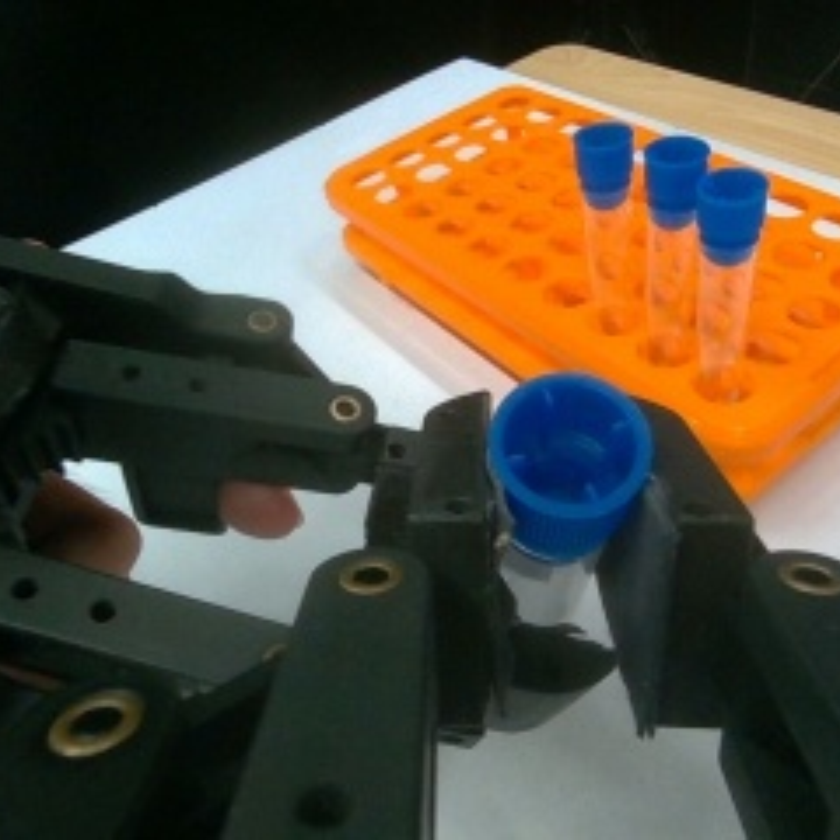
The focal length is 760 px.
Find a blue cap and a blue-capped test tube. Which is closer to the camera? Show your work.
Blue cap: at (572, 435), depth: about 9.2 cm
Blue-capped test tube: at (733, 187), depth: about 17.6 cm
Compare the depths: 9.2 < 17.6
Answer: blue cap
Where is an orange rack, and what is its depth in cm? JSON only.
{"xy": [460, 201], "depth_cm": 32.1}
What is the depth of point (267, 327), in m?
0.137
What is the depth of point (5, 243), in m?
0.125
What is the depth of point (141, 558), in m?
0.275
